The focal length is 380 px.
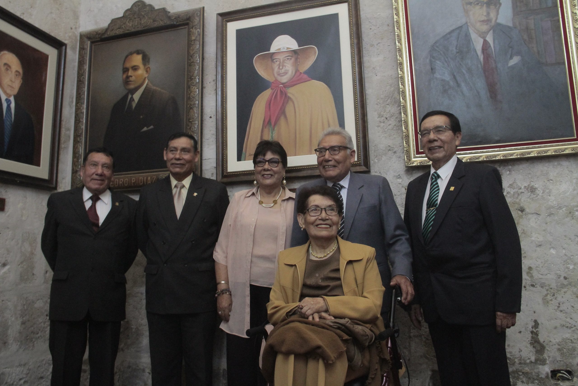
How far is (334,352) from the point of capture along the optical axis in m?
1.70

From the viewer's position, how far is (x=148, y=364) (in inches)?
135

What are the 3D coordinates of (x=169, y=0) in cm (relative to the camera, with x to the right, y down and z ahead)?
(-122, -198, 395)

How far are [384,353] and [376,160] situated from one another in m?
1.72

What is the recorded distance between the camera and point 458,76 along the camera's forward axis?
10.2 feet

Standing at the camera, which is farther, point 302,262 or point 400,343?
point 400,343

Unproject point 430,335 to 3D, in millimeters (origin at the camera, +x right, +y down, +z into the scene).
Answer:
(952, 955, 2584)

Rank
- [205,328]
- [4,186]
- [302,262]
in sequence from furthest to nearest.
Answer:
[4,186]
[205,328]
[302,262]

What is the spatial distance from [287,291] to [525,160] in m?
2.16

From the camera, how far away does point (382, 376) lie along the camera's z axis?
6.18 ft

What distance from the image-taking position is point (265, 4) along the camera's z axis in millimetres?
3672

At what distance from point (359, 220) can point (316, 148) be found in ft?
1.87

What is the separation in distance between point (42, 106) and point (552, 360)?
4.80 metres

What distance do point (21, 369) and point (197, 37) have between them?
3.32 m

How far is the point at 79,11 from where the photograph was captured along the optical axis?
13.8 ft

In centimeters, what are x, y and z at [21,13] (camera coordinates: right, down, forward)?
(-246, -164, 353)

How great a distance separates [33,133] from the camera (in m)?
3.59

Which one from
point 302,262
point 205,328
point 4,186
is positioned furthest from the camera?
point 4,186

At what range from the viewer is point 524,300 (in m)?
2.82

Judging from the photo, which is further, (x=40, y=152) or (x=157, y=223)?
(x=40, y=152)

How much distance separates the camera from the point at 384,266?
7.79ft

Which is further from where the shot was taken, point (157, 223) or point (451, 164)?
point (157, 223)

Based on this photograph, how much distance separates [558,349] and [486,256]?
1258 millimetres
